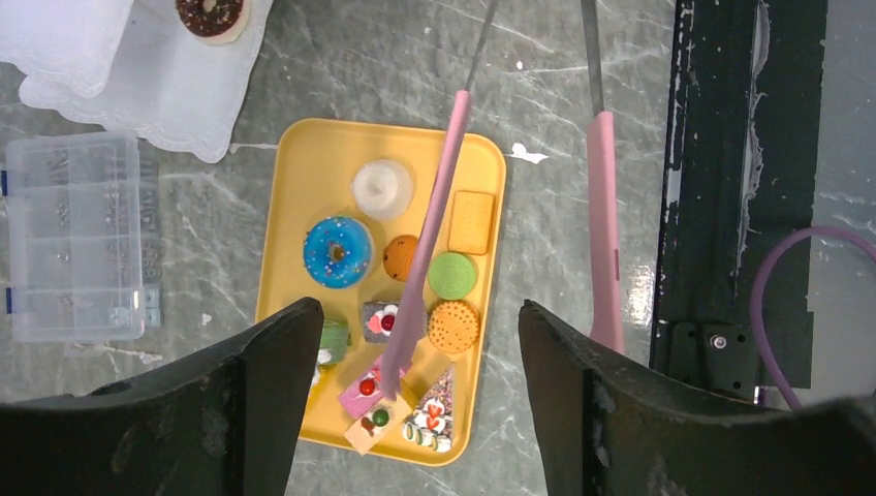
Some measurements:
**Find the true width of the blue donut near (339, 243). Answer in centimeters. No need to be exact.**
Maybe 7 cm.

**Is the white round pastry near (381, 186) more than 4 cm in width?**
yes

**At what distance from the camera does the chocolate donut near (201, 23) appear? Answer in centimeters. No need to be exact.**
Depth: 43 cm.

